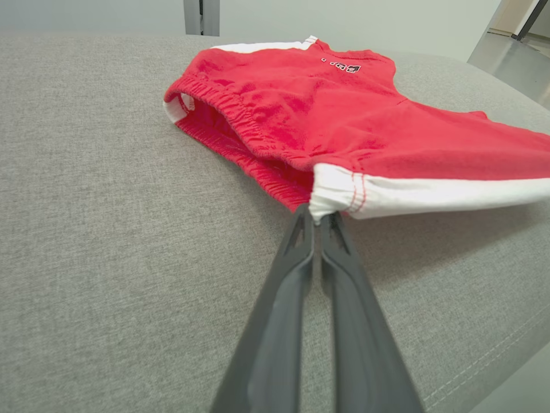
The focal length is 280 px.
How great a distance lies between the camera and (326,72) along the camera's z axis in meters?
0.31

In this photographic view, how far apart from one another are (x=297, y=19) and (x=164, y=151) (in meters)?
0.67

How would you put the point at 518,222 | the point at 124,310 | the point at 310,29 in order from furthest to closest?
1. the point at 310,29
2. the point at 518,222
3. the point at 124,310

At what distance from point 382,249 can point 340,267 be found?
0.418ft

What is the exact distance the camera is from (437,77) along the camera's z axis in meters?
0.44

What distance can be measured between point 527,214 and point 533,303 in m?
0.09

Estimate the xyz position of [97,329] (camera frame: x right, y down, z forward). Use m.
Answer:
(-0.082, 0.057, 0.139)

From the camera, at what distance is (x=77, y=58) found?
0.28m

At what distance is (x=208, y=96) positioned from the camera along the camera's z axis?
19.8 cm

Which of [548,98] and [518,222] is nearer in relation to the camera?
[518,222]

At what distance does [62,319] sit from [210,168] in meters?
0.12

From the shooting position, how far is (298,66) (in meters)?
0.31

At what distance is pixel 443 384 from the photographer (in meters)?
0.15

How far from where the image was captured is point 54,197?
17.4 cm

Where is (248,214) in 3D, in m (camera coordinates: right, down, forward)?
(-0.017, 0.005, 0.187)

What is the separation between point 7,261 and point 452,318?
256 mm

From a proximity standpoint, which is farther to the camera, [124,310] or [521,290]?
[521,290]

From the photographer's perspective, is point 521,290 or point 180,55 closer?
point 521,290

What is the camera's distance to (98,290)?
0.484ft

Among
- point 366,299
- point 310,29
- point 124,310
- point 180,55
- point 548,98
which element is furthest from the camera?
point 548,98

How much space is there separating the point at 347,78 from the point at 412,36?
2.516ft

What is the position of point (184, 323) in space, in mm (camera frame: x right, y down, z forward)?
(-45, 58, 146)

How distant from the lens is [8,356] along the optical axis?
0.418 ft
